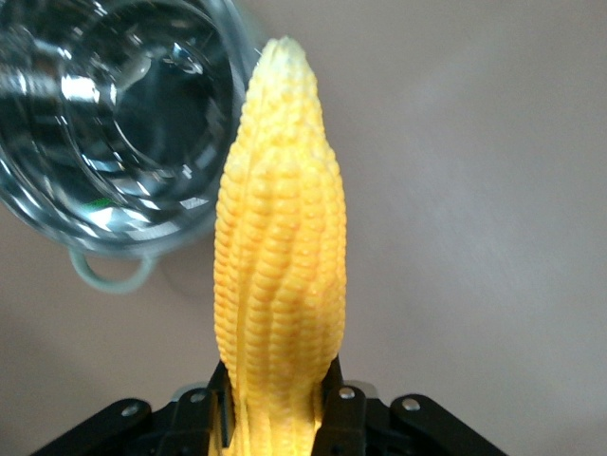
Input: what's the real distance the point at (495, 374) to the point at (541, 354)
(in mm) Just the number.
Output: 56
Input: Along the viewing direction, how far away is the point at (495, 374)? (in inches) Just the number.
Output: 17.0
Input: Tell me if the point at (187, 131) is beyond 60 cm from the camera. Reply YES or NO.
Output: NO
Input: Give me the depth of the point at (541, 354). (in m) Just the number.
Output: 0.420
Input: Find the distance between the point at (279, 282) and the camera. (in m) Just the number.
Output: 0.106
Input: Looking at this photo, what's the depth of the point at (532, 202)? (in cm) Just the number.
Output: 38.1
